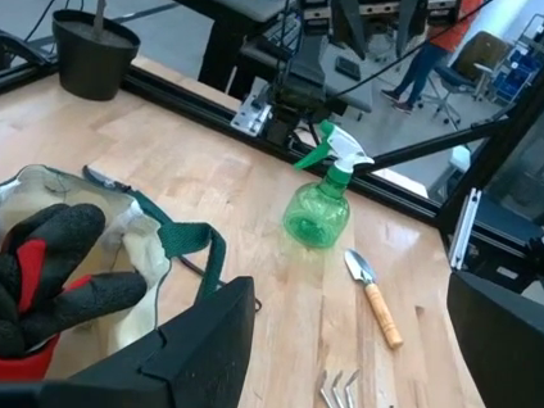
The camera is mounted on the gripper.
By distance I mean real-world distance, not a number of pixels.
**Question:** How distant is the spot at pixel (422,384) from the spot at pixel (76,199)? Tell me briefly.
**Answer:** About 40.2 centimeters apart.

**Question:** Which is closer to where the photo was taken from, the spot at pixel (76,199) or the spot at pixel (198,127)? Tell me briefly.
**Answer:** The spot at pixel (76,199), by the look of it.

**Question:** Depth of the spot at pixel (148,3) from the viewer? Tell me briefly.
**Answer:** About 408.2 centimeters.

